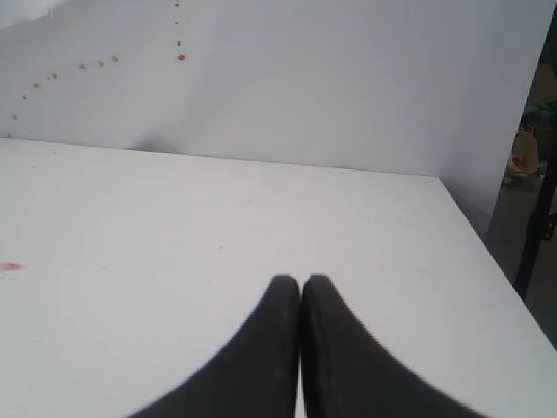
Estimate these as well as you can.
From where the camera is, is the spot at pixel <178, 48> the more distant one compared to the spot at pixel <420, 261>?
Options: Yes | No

Yes

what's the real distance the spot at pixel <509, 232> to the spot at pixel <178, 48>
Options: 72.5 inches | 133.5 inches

72.5 inches

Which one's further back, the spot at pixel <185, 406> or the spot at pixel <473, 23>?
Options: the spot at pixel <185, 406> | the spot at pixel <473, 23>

the spot at pixel <473, 23>

